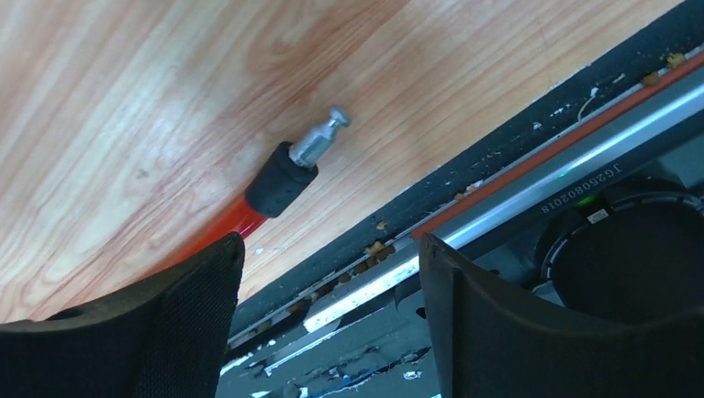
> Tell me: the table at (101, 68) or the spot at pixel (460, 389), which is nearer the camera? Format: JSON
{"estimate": "spot at pixel (460, 389)"}
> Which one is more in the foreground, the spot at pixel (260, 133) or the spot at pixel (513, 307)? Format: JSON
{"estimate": "spot at pixel (513, 307)"}
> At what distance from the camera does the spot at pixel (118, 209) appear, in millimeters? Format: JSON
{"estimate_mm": 163}
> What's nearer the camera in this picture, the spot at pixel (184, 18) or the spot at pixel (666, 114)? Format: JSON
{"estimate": "spot at pixel (184, 18)"}
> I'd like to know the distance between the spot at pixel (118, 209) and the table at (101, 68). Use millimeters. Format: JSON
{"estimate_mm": 61}
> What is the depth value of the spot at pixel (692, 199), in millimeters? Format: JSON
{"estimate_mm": 161}
